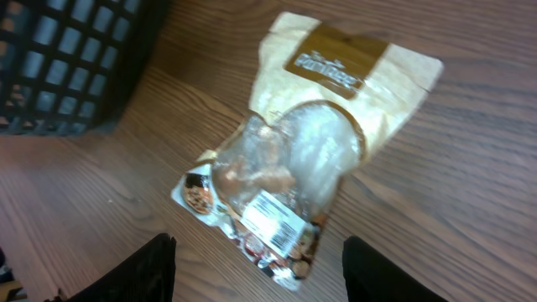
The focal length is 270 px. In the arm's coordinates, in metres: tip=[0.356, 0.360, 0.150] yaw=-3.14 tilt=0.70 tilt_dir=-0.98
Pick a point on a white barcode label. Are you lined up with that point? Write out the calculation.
White barcode label: at (269, 219)
Where the gripper would land, going straight down: (343, 213)
Offset right in the picture ≈ -0.057 m
Offset up in the picture ≈ -0.006 m
Picture right, in the arm's axes = (cos(yaw), sin(yaw)) = (cos(-3.14), sin(-3.14)) = (-1.000, -0.002)
Picture up, in the arm's axes = (-sin(yaw), cos(yaw)) = (0.002, -1.000)
Move = offset right × picture right + offset up × picture up = -0.057 × (-1.000, -0.002) + (-0.006) × (0.002, -1.000) = (0.057, 0.006) m
Goal = tip + move = (0.356, 0.360) + (0.057, 0.006) = (0.413, 0.366) m
Distance to move = √(0.057² + 0.006²) = 0.057 m
Lined up (within 0.02 m)? 0.057 ≥ 0.02, so no
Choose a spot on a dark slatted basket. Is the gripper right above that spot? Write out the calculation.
Dark slatted basket: at (77, 43)
Where the gripper would land, going straight down: (343, 213)
Offset right in the picture ≈ -0.259 m
Offset up in the picture ≈ 0.173 m
Picture right, in the arm's axes = (cos(yaw), sin(yaw)) = (cos(-3.14), sin(-3.14)) = (-1.000, -0.002)
Picture up, in the arm's axes = (-sin(yaw), cos(yaw)) = (0.002, -1.000)
Move = offset right × picture right + offset up × picture up = -0.259 × (-1.000, -0.002) + 0.173 × (0.002, -1.000) = (0.259, -0.172) m
Goal = tip + move = (0.356, 0.360) + (0.259, -0.172) = (0.615, 0.188) m
Distance to move = √(0.259² + (-0.172)²) = 0.311 m
Lined up (within 0.02 m)? 0.311 ≥ 0.02, so no
